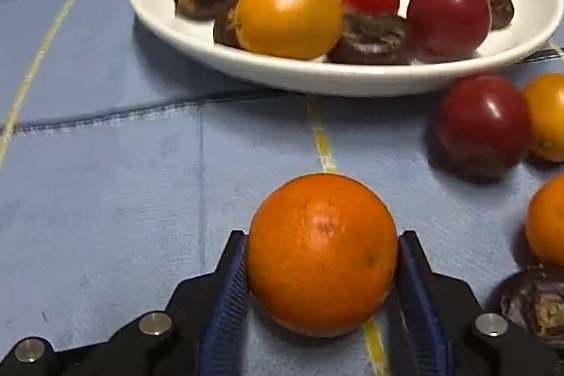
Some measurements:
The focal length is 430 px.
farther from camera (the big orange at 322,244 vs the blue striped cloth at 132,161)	blue striped cloth
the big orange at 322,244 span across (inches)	1.6
